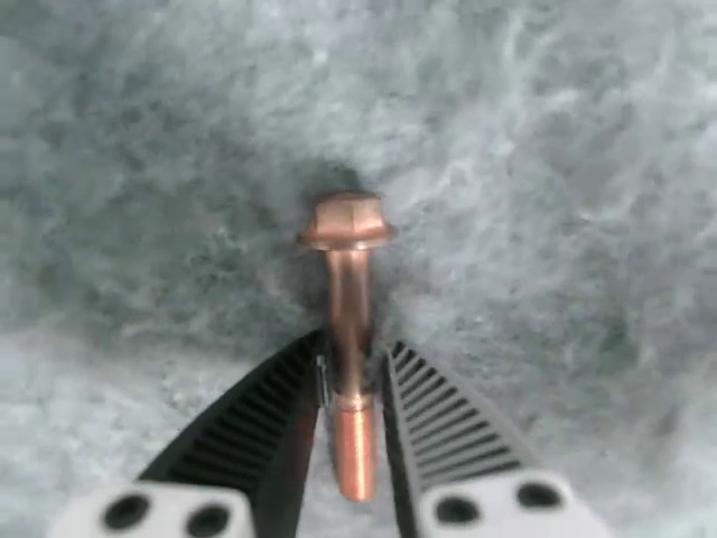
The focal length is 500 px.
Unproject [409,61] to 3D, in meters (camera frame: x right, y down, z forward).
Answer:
(0.010, -0.043, 0.104)

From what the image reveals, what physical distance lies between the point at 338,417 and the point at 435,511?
0.157 feet

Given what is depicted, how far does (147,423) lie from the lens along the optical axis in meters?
0.12

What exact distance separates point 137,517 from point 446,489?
0.04 metres

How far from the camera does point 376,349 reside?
0.12 metres

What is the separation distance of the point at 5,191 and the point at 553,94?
0.12 meters

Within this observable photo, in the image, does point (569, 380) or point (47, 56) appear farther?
point (569, 380)

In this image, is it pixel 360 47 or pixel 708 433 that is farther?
pixel 708 433

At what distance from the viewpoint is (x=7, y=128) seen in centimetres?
10.0

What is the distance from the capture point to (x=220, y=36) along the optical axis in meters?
0.10

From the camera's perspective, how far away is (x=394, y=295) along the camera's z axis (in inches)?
4.54

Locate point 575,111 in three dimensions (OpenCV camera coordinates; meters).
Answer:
(0.047, -0.034, 0.109)

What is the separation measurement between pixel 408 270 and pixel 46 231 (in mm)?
77

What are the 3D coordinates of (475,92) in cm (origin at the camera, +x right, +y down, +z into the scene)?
(2.5, -3.7, 10.7)

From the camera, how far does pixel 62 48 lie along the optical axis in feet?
0.32

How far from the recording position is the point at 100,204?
0.10 meters

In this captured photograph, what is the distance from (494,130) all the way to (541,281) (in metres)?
0.04

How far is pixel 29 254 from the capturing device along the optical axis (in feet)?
0.35

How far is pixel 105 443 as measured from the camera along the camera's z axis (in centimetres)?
11.7

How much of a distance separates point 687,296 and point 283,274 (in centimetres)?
9.6
